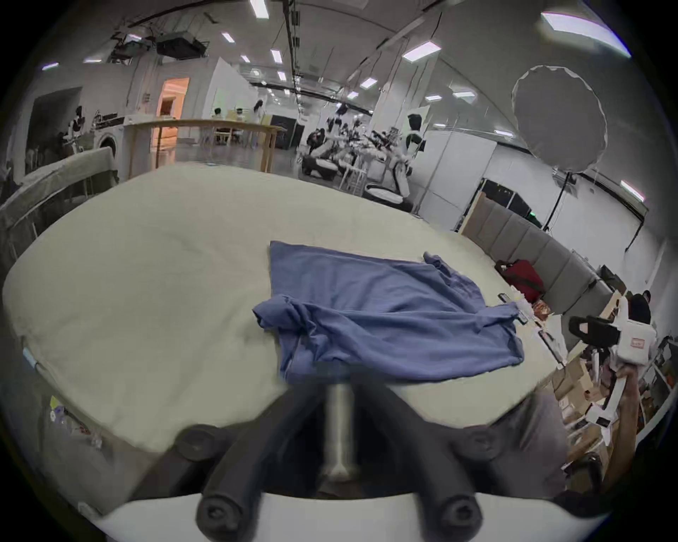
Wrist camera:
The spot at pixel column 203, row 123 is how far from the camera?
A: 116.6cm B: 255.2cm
A
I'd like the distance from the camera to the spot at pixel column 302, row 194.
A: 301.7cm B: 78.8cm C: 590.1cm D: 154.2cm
B
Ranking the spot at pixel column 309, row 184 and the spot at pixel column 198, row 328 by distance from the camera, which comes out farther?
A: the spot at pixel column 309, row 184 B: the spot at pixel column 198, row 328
A
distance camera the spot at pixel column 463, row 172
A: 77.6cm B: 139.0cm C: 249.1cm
C
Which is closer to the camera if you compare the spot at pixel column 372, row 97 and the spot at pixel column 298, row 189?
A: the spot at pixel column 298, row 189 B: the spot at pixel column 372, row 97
A
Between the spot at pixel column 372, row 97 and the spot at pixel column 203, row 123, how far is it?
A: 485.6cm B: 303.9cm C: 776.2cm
C
